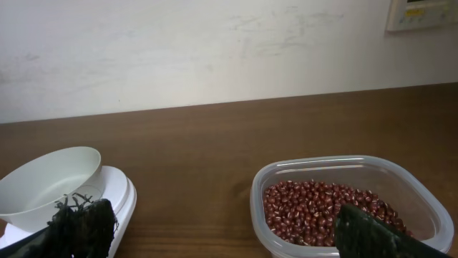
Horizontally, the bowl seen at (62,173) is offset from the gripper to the left.
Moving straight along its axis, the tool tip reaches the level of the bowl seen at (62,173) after 20.1 centimetres.
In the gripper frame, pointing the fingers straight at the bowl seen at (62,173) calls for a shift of 23.8 centimetres to the left and 12.4 centimetres down.
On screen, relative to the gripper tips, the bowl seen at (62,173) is higher.
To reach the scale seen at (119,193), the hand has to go left.
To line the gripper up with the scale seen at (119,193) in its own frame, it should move 14.6 centimetres to the left and 13.7 centimetres down.
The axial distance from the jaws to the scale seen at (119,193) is 17.4 centimetres.
